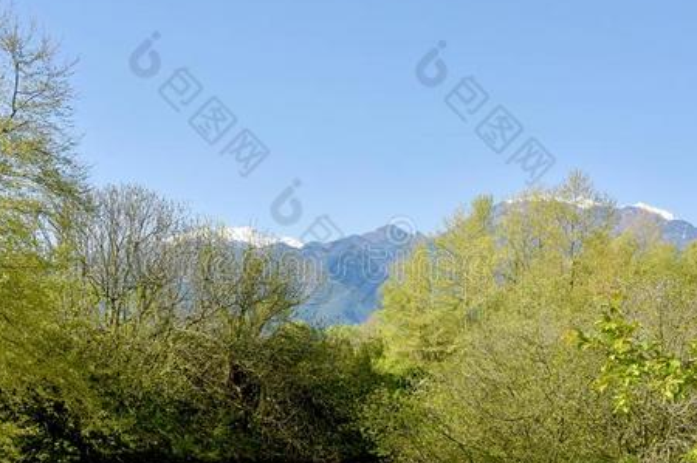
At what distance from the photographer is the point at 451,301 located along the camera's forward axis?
45.5 m

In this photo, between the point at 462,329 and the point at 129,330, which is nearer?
the point at 129,330

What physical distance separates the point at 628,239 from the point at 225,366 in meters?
25.3

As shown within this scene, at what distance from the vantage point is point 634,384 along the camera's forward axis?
20.8 feet

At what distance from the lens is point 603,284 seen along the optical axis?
41597mm

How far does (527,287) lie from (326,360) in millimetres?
11142

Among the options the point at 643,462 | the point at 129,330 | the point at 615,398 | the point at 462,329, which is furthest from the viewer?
the point at 462,329

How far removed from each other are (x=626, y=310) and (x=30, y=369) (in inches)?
780

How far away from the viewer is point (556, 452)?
27.9 metres

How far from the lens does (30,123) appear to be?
1989 cm

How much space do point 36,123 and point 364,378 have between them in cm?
2933

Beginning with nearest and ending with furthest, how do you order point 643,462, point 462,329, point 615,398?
point 615,398
point 643,462
point 462,329

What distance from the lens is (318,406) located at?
42340 millimetres

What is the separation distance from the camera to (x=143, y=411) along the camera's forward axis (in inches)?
1343

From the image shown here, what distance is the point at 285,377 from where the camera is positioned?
4137 cm

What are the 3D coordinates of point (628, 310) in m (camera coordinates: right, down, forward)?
(9.82, 2.78, 29.69)

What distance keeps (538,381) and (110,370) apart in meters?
16.1

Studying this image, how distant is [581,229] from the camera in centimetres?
4987

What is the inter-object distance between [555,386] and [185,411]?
1764cm

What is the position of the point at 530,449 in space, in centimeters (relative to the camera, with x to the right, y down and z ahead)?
(610, 733, 2824)

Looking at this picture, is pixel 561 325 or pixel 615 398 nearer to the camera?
pixel 615 398

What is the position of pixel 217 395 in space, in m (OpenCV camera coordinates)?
(-6.11, 7.67, 39.13)

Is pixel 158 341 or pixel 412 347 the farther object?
pixel 412 347
